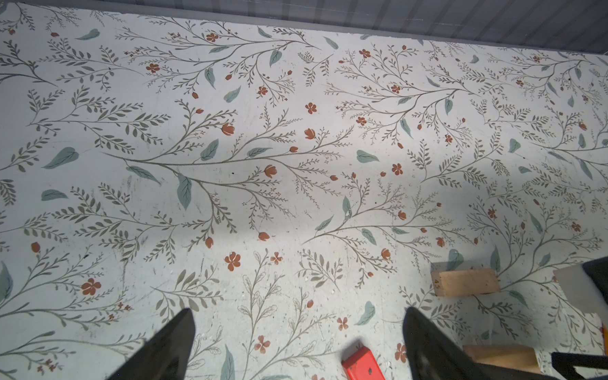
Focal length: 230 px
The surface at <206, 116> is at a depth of 11.4in.
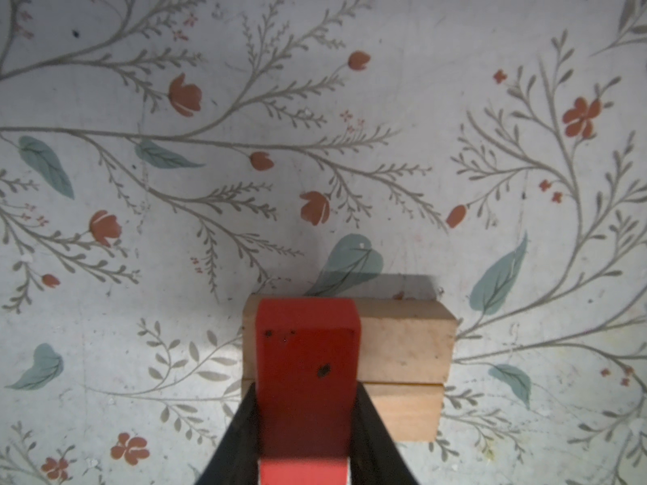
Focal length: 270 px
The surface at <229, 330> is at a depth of 4.2in.
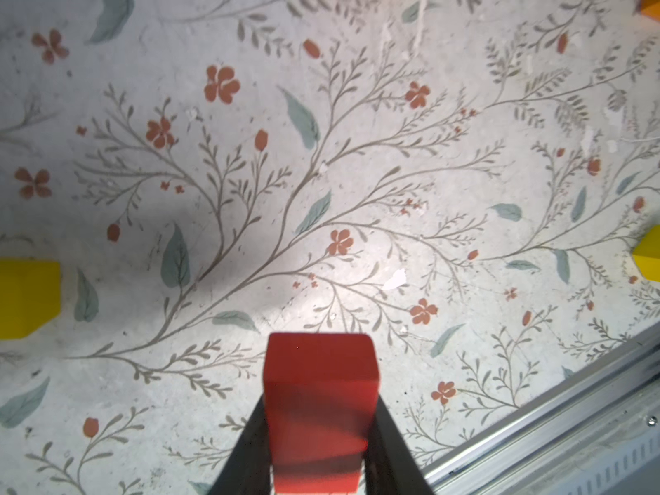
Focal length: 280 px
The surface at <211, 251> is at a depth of 5.7in.
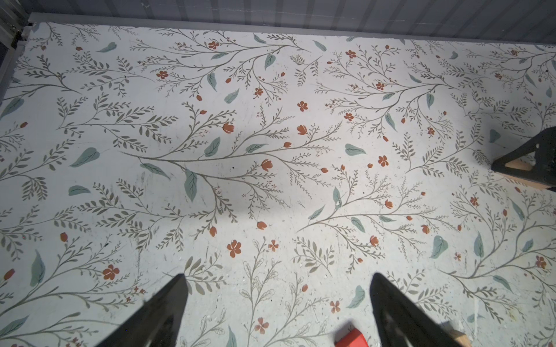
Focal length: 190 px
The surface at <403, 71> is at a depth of 13.9in.
